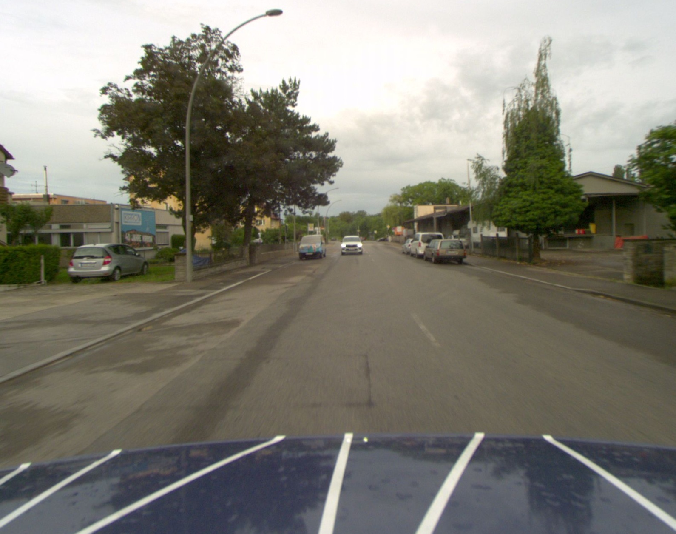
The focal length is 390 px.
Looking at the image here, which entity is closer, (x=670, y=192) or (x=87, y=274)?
(x=670, y=192)

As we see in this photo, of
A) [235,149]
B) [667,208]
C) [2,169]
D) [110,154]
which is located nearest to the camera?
[667,208]

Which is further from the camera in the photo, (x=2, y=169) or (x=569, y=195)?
(x=2, y=169)

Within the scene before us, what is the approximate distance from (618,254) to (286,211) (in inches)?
948

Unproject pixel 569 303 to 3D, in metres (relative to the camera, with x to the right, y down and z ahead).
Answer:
(5.74, 0.88, 9.50)

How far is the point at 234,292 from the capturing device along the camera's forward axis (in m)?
12.8

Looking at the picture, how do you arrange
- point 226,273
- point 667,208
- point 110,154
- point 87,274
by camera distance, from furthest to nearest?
1. point 110,154
2. point 226,273
3. point 87,274
4. point 667,208

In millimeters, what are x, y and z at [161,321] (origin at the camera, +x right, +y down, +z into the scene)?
(-3842, 1159, 8674)

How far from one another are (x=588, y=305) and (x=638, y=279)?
3799 mm

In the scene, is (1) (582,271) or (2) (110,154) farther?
(2) (110,154)

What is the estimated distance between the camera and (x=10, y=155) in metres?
23.0

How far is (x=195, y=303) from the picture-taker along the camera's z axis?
10868 millimetres

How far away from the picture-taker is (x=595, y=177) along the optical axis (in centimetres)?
3328

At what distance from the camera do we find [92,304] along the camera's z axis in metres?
10.8

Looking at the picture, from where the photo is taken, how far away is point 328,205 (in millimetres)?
28967

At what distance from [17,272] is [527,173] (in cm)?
2258

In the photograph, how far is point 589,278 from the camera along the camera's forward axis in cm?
1391

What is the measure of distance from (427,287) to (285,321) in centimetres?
587

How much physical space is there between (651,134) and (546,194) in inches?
279

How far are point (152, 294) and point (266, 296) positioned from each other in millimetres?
3770

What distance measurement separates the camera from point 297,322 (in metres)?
7.98

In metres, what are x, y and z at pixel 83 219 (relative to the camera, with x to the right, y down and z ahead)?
(-18.28, -3.49, 28.27)

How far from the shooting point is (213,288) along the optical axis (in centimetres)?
1382
